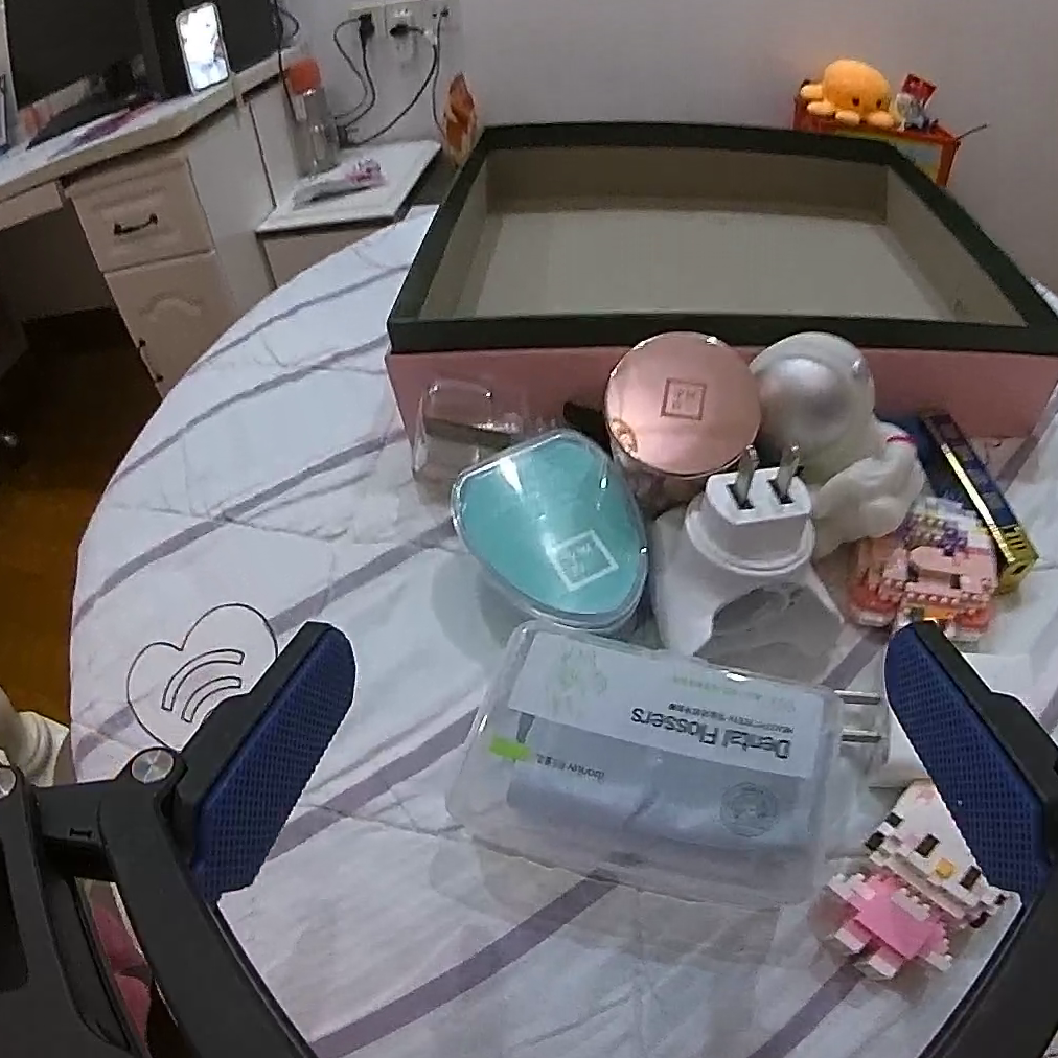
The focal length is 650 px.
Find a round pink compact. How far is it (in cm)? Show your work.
Pixel: (684, 411)
Opposite edges: (615, 449), (750, 372)
Span in pixels = sqrt((750 - 615)^2 + (449 - 372)^2) = 155 px
Real span ≈ 4.6 cm
Depth = focal length * real span / span in pixels = 650 * 4.6 / 155 = 19.3 cm
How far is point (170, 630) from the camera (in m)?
0.18
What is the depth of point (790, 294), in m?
0.33
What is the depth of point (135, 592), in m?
0.19
